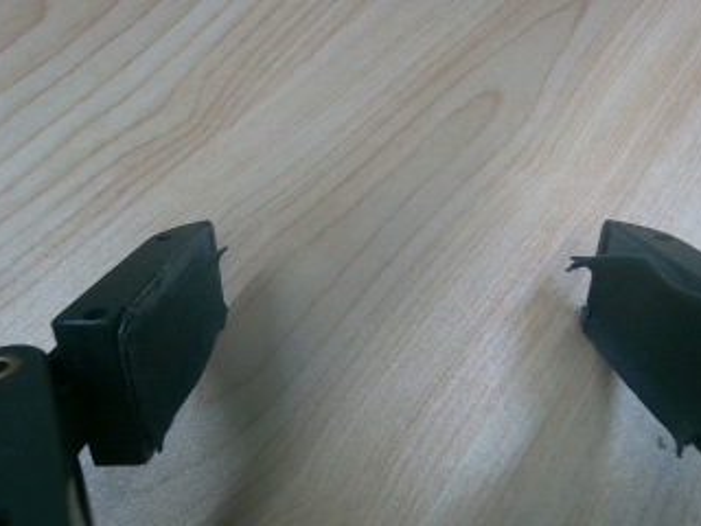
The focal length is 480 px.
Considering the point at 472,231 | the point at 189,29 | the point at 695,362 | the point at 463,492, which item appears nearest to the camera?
the point at 695,362

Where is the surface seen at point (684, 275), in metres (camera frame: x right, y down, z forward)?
(0.050, 0.002, 0.068)

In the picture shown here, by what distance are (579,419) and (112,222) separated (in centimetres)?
11.5

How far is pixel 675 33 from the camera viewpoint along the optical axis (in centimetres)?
13.4

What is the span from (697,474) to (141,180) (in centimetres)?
14.0

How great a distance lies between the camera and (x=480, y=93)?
0.420 ft

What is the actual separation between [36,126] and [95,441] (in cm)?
10.1

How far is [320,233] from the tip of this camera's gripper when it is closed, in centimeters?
1.8

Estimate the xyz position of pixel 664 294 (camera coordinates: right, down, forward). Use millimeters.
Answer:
(47, 5, 69)

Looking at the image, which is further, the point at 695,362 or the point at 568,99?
the point at 568,99

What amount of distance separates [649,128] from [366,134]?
75 mm

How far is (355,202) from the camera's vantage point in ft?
0.382

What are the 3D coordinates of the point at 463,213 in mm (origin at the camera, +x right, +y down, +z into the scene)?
(27, -12, 114)

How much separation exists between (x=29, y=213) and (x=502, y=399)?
0.120 metres

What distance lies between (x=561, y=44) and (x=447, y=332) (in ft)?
0.304

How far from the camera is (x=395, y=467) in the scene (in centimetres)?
9.4

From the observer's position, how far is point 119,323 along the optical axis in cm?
6.3

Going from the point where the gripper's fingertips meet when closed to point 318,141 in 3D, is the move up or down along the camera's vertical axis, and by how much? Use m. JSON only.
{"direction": "up", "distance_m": 0.027}

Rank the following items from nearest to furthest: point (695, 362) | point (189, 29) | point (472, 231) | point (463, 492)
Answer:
point (695, 362), point (463, 492), point (472, 231), point (189, 29)

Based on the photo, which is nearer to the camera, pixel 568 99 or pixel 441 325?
pixel 441 325

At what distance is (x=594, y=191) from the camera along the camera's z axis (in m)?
0.115

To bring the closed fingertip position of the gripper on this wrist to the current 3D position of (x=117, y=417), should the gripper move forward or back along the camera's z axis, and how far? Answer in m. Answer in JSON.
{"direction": "back", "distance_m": 0.042}

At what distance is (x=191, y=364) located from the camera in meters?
0.080

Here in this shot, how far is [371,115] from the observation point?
12.7cm

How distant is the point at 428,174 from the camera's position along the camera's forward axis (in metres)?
0.119

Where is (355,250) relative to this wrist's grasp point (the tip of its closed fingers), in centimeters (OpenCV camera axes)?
(-0.8, 0.2, 0.4)

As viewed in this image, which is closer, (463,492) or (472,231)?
(463,492)
